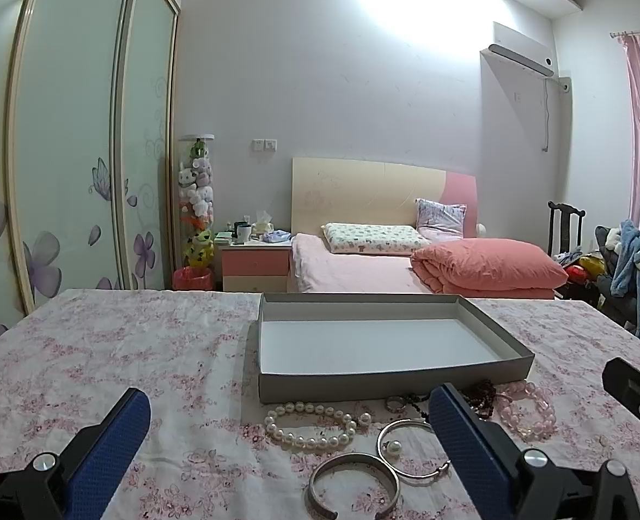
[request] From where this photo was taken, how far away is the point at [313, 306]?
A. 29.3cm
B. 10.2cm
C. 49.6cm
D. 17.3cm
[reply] C.
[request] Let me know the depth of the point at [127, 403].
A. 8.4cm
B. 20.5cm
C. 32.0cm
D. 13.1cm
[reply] A.
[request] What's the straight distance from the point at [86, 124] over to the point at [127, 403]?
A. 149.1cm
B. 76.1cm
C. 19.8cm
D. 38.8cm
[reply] A.
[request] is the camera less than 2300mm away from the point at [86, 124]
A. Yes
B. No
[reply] A.
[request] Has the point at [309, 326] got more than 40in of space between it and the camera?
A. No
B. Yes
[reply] A.
